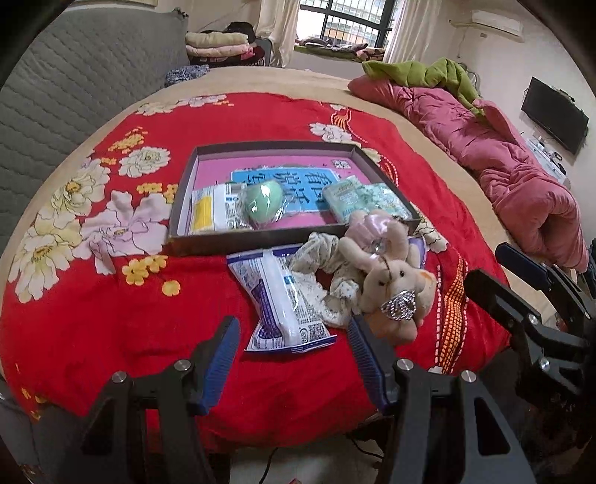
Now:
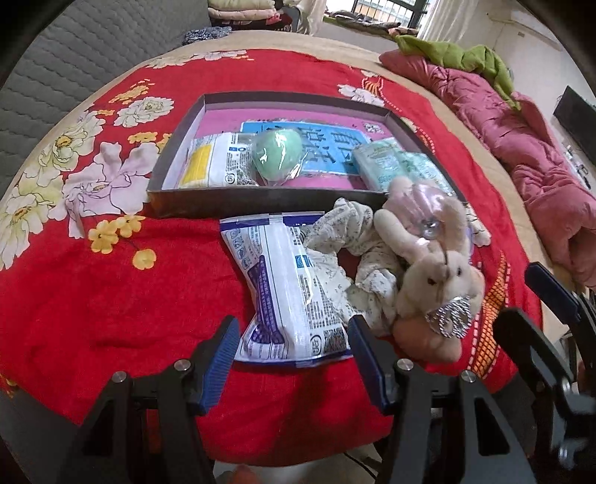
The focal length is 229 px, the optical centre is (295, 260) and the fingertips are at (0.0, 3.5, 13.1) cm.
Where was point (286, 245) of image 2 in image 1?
[277, 270]
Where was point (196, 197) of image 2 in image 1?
[206, 240]
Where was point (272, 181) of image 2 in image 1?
[261, 223]
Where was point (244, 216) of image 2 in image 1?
[244, 251]
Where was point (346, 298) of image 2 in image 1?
[324, 304]
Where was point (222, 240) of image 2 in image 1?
[230, 270]
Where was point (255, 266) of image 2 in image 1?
[257, 286]
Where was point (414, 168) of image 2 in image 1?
[370, 200]
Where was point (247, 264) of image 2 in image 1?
[250, 286]
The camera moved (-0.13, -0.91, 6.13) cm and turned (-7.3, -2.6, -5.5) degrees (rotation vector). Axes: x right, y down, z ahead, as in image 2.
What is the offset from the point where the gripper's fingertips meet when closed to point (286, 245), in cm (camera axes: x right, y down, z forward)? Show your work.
Same point in image 1: (277, 270)
Lens distortion: small
With the camera's turn undone = (277, 270) rotated by (7.3, 2.6, 5.5) degrees = (288, 240)
Parallax in y = 240 - 245 = -5 px, too small to triangulate
Estimated depth: about 13.8 cm
Right of the camera = (x - centre x) * depth / focal length = (286 - 295) * 13.8 / 229 = -0.5 cm
Down from the camera = (y - centre y) * depth / focal length = (245 - 260) * 13.8 / 229 = -0.9 cm
Offset = (right, down, depth) - fingertips = (-0.5, -0.9, 13.8) - (0.0, 3.5, 13.1) = (-0.5, -4.4, 0.7) cm
Between the fingers? no
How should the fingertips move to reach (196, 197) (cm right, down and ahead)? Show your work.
Same point in image 1: (206, 240)
Lens distortion: too large to triangulate
Estimated depth: about 14.8 cm
Right of the camera: about -7.1 cm
Down from the camera: about -4.5 cm
Offset = (right, down, depth) - fingertips = (-7.1, -4.5, 14.8) - (0.0, 3.5, 13.1) = (-7.1, -8.0, 1.7) cm
Between the fingers? no
